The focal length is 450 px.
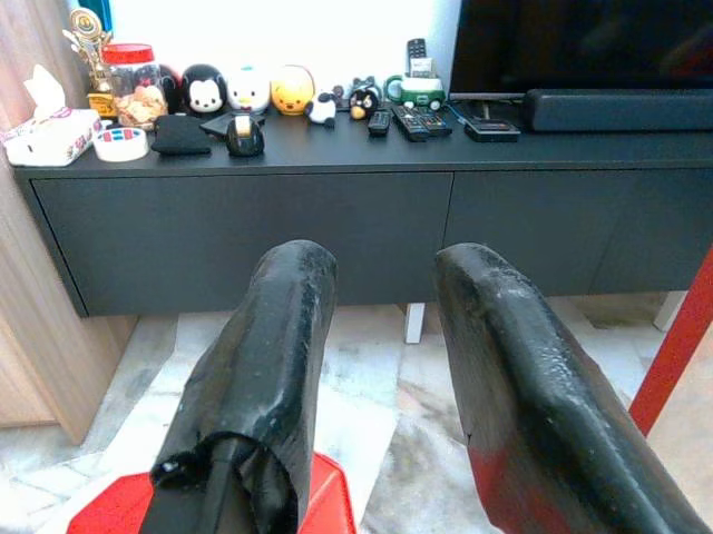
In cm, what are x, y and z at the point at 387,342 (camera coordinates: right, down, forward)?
(9.8, 23.4, 122.7)

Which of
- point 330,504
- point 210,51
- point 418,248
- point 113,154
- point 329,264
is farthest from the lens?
point 210,51

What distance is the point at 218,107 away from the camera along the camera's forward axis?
3.430 ft

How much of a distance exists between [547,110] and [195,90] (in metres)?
0.786

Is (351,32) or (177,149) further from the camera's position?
(351,32)

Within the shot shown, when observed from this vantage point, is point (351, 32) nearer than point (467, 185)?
No

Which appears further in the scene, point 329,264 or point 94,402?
point 94,402

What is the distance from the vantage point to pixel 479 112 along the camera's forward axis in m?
1.045

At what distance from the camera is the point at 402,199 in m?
0.882

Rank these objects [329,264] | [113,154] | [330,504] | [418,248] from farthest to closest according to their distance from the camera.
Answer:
1. [418,248]
2. [113,154]
3. [330,504]
4. [329,264]

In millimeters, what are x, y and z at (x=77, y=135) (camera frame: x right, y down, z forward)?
(-506, -225, 824)

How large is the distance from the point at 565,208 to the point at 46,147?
3.252 feet

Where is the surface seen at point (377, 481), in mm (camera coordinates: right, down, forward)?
(53, 463, 913)

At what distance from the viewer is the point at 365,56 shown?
1121mm

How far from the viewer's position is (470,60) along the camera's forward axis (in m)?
0.998

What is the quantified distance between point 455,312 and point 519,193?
883 mm

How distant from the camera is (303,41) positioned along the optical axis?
1089mm

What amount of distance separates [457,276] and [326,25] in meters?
1.140

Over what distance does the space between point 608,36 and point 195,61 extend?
945 mm

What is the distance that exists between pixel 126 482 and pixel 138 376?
733 mm

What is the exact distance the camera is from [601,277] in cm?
104.3

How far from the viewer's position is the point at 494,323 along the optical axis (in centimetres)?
6.5

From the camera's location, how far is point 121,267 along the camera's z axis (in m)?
0.912
